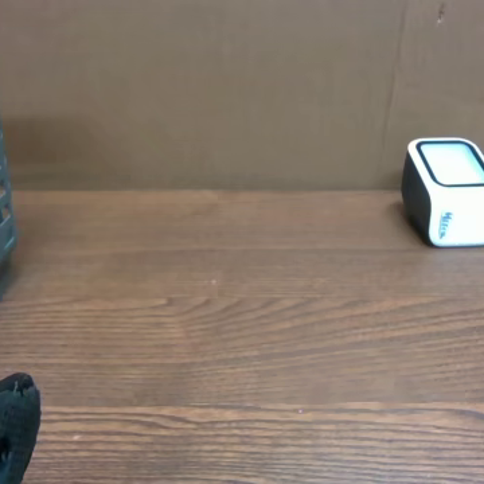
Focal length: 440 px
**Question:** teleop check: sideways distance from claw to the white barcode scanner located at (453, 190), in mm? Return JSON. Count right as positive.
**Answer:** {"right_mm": 200}

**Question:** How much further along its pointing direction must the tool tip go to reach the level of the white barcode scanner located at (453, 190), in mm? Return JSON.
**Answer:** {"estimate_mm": 363}

